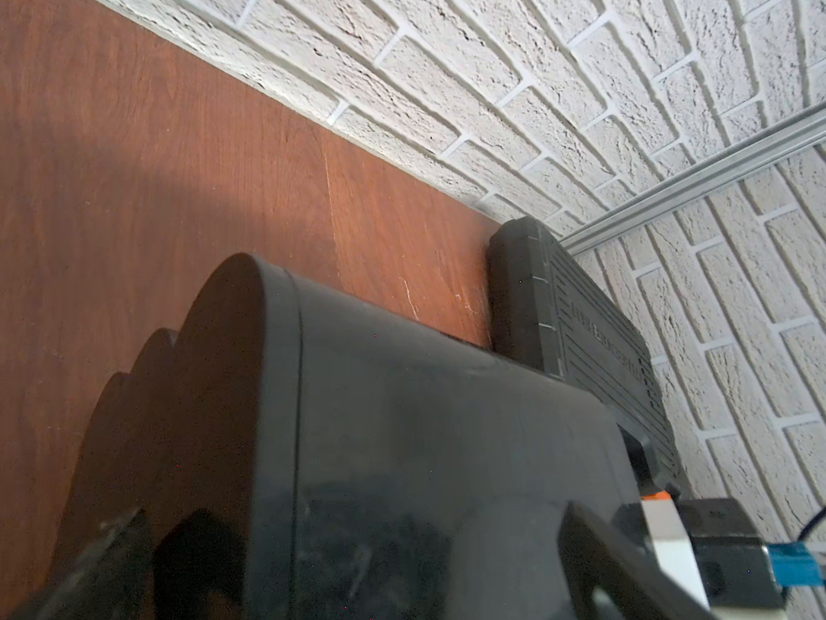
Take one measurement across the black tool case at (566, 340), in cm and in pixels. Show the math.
Real span ≈ 40.3 cm
Edges: (488, 250), (684, 475)
Span in the image = √((684 - 488)² + (475 - 250)²) = 298 px
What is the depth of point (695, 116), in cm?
57.5
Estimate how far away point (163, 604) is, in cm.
8.3
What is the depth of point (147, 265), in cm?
26.7
